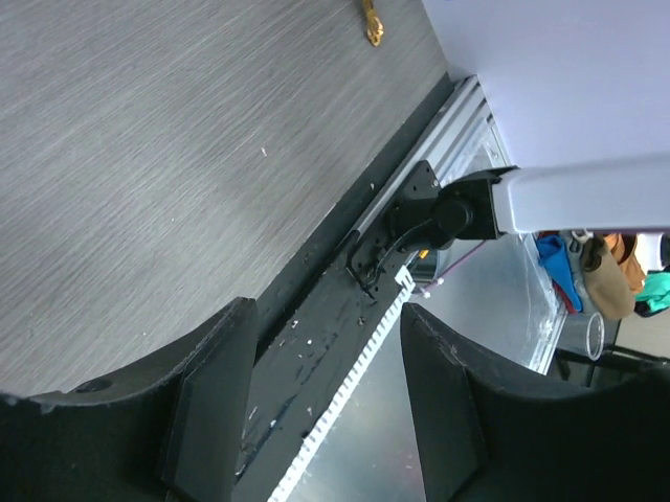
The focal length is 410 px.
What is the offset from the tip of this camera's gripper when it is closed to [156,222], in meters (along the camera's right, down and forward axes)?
(-0.140, -0.043, 0.177)

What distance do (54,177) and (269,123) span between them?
0.619 feet

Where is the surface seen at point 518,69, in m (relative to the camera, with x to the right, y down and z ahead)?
(0.274, -0.276, 0.612)

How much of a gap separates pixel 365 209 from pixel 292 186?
0.12 metres

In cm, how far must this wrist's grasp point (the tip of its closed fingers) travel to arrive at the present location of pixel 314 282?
29.2

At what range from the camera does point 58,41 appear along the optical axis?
27.9 centimetres

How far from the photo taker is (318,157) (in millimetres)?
438

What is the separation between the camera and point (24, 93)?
26.8 cm

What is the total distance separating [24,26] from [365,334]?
0.41m

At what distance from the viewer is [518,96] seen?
0.64 m

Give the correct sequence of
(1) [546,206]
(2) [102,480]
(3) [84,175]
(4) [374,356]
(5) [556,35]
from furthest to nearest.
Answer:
(5) [556,35], (4) [374,356], (1) [546,206], (3) [84,175], (2) [102,480]

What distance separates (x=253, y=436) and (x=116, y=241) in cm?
21.9

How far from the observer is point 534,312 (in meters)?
0.81

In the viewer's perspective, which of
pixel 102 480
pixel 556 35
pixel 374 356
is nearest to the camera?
pixel 102 480

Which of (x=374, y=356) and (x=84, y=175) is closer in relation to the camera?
(x=84, y=175)

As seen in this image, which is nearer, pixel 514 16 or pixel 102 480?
pixel 102 480

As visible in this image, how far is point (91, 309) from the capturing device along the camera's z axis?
0.30 meters

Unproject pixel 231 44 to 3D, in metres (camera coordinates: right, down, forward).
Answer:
(-0.094, -0.188, 0.367)

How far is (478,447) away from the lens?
0.07m

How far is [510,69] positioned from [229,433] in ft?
2.21

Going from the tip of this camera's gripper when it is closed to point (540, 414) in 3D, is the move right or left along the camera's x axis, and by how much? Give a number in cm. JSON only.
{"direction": "right", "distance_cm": 2.8}

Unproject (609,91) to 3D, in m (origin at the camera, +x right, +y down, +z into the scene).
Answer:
(0.380, -0.225, 0.563)

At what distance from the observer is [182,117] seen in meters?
0.34

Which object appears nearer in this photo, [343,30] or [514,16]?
[343,30]

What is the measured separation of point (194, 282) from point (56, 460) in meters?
0.32

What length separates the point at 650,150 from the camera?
589 millimetres

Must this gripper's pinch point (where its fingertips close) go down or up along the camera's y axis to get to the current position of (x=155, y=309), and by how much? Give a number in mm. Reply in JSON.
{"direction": "down", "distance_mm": 26}
